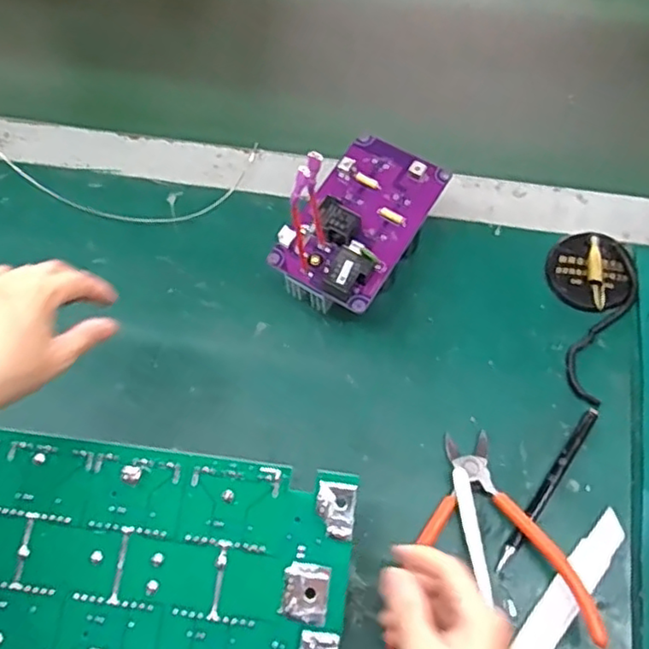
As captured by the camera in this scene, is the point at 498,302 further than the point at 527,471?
Yes

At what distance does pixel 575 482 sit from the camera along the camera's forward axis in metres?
0.459

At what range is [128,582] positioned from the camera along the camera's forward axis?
39.1cm

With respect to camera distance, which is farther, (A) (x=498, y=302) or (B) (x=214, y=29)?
(B) (x=214, y=29)

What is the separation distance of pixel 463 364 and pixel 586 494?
125 mm

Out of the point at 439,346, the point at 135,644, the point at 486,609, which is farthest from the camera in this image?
the point at 439,346

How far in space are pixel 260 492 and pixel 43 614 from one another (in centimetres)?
14.6

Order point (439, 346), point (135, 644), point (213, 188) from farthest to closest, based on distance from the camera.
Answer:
point (213, 188)
point (439, 346)
point (135, 644)

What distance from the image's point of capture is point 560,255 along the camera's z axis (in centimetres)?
52.8

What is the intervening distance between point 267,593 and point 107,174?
1.302ft

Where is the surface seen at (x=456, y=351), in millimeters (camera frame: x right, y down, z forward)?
(104, 21, 506)

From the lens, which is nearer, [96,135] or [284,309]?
[284,309]

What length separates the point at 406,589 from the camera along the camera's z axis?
352mm

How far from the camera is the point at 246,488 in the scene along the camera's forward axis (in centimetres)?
39.8

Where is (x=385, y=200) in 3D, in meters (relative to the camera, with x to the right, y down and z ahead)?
(0.047, -0.096, 0.486)

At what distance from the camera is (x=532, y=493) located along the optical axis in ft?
1.496

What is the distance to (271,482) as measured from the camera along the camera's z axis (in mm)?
397

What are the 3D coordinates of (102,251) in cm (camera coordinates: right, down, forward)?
(-19.4, -6.4, 55.3)

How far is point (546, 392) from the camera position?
48.8 cm

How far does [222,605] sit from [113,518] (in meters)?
0.085

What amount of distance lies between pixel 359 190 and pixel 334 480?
0.731 feet

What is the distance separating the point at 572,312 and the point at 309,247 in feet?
0.717

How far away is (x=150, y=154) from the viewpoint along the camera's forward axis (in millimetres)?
590
